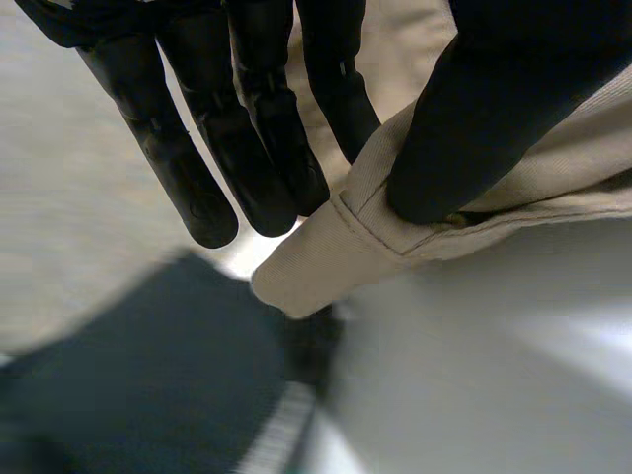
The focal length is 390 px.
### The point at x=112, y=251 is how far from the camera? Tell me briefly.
The distance between the lens and the point at x=112, y=251 is 512 mm.

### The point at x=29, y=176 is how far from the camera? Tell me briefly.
The distance between the lens and the point at x=29, y=176 is 468 mm.

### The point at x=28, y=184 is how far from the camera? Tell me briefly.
The distance between the lens and the point at x=28, y=184 is 469 mm.

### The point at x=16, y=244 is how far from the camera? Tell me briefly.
The distance between the lens and the point at x=16, y=244 is 474 mm.

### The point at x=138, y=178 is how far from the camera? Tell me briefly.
The distance between the lens and the point at x=138, y=178 is 510 mm.

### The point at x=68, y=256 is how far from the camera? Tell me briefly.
The distance between the lens and the point at x=68, y=256 is 496 mm.

